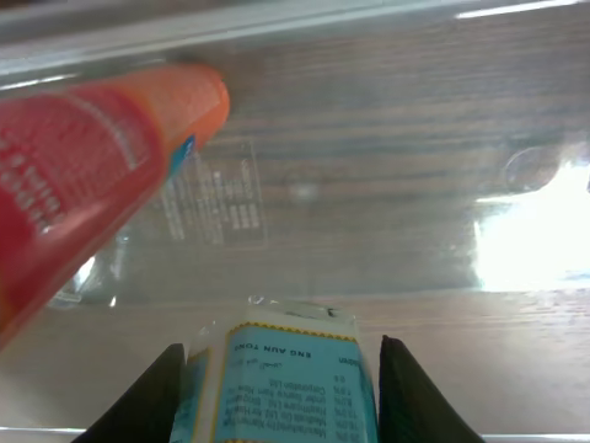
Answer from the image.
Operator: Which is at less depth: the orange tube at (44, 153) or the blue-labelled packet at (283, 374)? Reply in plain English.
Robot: It's the orange tube.
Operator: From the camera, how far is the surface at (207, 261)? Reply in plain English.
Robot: About 181 millimeters from the camera.
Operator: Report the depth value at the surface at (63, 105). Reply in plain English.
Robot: It's 59 millimeters away.
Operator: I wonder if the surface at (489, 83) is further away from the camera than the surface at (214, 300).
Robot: no
